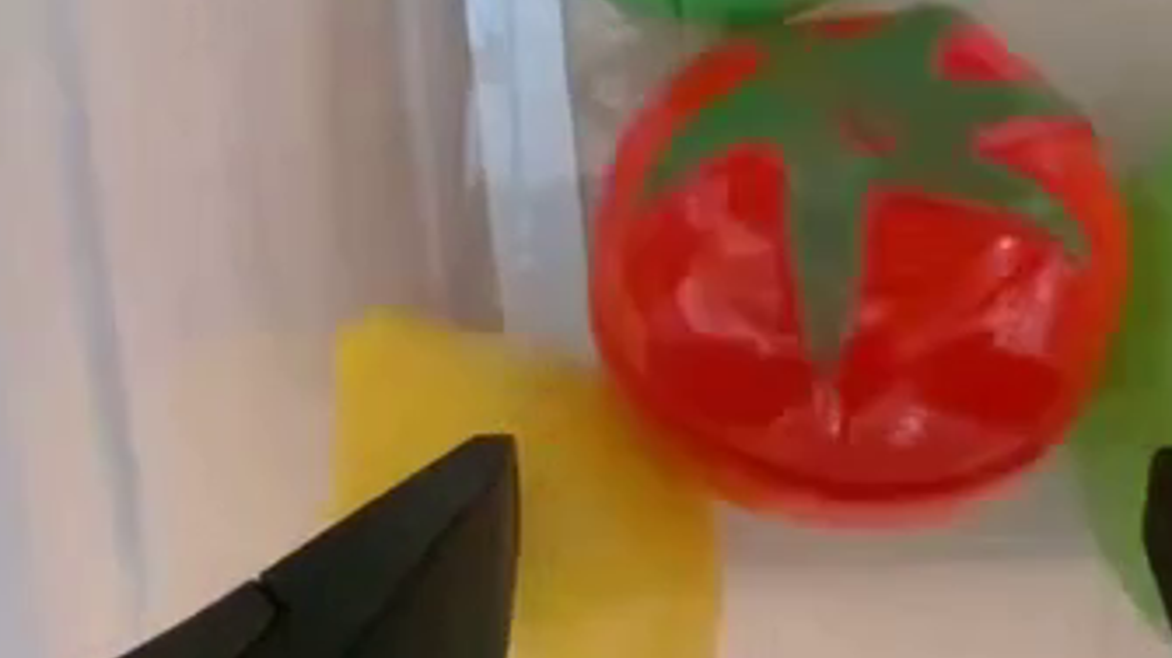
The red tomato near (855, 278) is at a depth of 8.9 cm.
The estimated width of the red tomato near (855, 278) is 4.6 cm.
